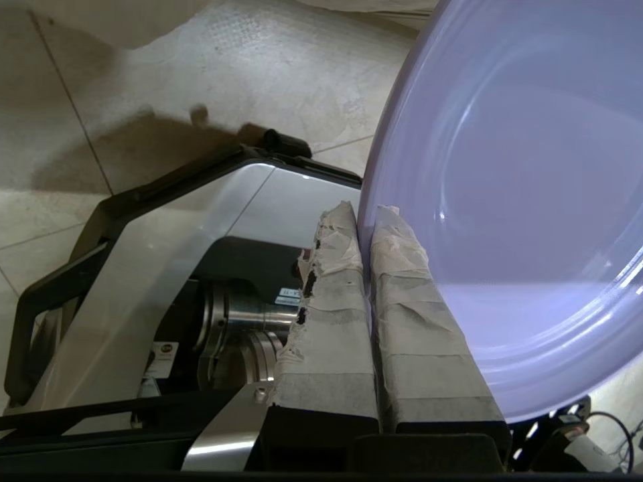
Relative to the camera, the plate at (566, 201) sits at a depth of 177 millimetres.
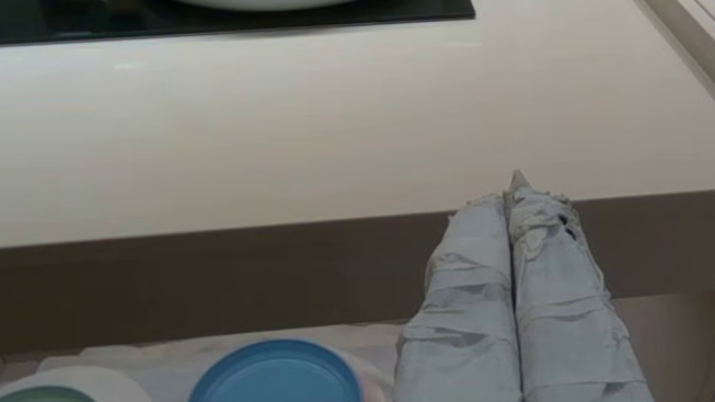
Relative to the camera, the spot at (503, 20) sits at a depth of 609 millimetres.
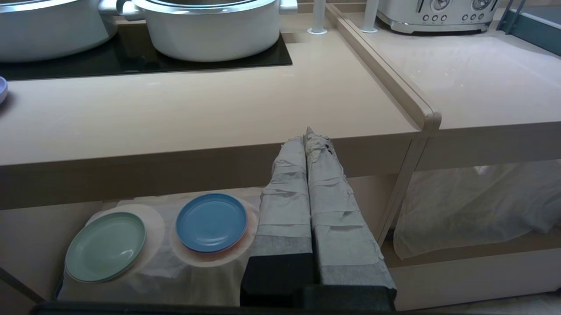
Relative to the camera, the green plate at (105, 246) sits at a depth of 726 millimetres.
